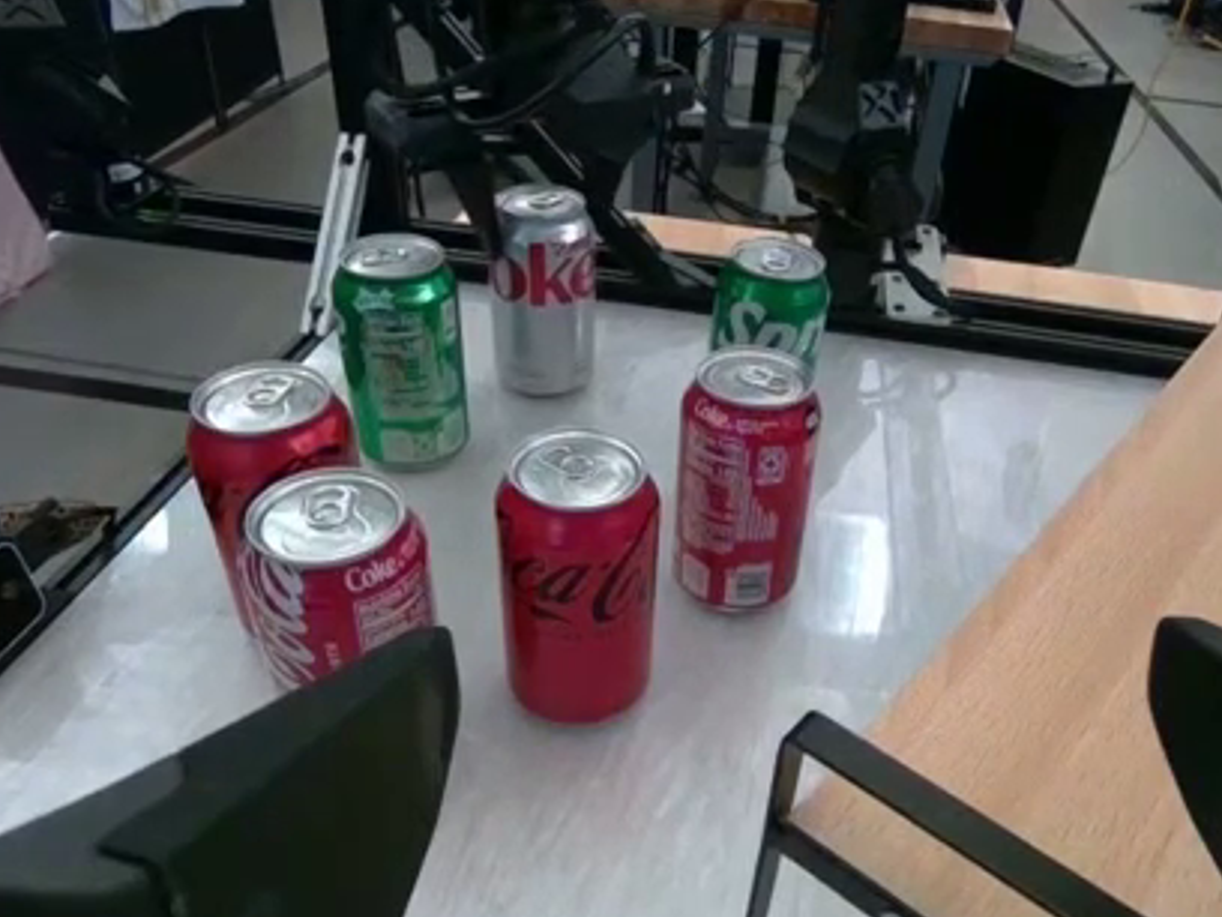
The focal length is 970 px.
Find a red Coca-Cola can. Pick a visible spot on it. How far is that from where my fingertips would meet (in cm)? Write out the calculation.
Where the fingertips would meet: pixel (812, 682), depth ~ 10.9 cm
Red Coca-Cola can: pixel (576, 504), depth ~ 35.9 cm
Ahead = object depth - fingertip depth = 35.9 - 10.9 = 25.0 cm
Right of the fingertips ~ -6.3 cm
Down from the fingertips ~ -2.3 cm
Total distance = sqrt(ahead**2 + right**2 + down**2) = sqrt(25.0**2 + (-6.3)**2 + (-2.3)**2) = 25.9 cm
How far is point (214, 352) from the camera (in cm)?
228.6
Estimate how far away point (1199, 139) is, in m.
4.13
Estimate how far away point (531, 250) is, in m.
0.58
